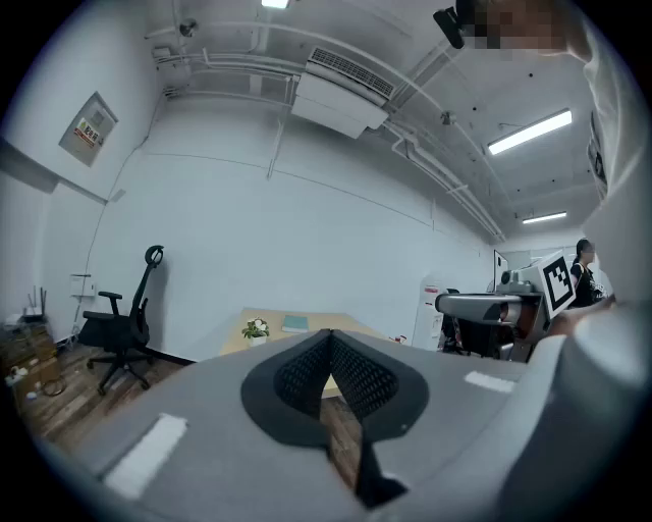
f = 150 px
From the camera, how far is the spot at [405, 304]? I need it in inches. Somewhere near 75.4 in.
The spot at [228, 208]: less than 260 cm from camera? yep
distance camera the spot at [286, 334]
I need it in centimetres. The spot at [286, 334] sits about 83.0 cm away.
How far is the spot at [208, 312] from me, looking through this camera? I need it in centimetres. It's roughly 111.1 cm from the lens.
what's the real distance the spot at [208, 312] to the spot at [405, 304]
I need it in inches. 89.1 in or so.
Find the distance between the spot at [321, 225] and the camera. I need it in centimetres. I'd say 153.8 cm.
